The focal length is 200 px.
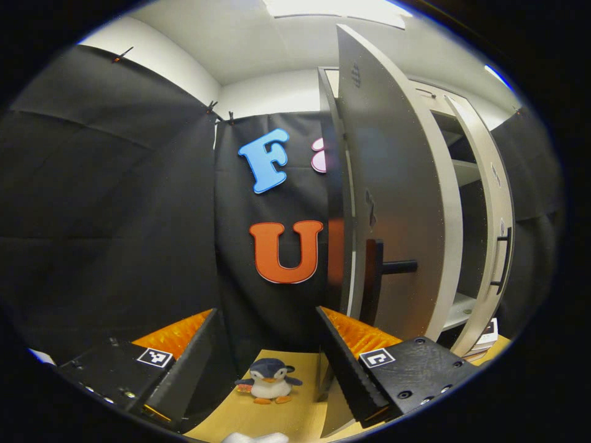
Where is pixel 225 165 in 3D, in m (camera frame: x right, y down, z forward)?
(-0.348, -0.326, 0.919)

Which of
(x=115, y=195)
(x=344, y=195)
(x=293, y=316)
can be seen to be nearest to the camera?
(x=344, y=195)

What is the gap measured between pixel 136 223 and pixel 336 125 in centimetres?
63.7

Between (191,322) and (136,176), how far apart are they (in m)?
0.618

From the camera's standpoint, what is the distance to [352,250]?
32.8cm

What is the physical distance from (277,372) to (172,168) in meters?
0.865

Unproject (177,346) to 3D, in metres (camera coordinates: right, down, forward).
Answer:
(-0.062, 0.079, 0.073)

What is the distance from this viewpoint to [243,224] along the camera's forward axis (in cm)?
91.9

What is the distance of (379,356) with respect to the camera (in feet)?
0.219

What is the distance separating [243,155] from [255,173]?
0.457ft

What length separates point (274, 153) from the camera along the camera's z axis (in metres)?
0.933

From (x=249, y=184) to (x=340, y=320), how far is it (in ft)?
2.974

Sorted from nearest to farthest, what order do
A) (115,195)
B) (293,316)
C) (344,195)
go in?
1. (344,195)
2. (115,195)
3. (293,316)

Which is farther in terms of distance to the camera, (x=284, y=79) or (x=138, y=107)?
(x=284, y=79)

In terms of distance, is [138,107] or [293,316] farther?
[293,316]

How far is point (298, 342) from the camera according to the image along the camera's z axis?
0.852 metres

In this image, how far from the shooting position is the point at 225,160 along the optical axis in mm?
922

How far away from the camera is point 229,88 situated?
1.436 metres

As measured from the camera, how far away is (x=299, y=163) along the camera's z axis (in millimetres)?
928

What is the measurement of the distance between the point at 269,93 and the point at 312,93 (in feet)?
1.225

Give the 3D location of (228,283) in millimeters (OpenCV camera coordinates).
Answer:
(-323, 350, 888)

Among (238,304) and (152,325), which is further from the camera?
(238,304)

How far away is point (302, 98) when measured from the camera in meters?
1.344
